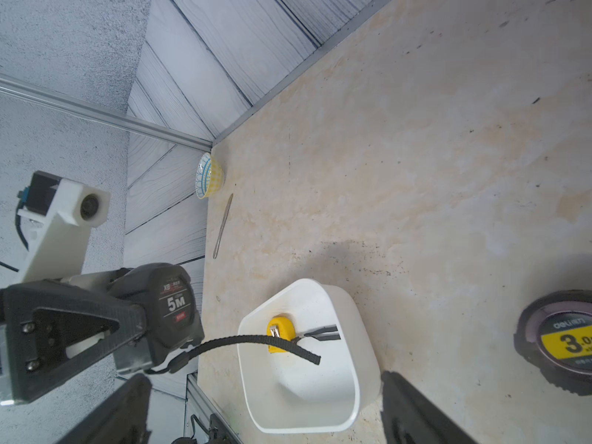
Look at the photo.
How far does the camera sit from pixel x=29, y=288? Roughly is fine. Somewhere near 5 inches.
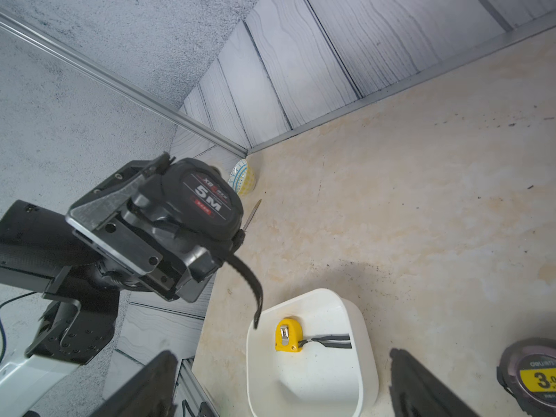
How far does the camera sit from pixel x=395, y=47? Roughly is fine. Somewhere near 16 inches.
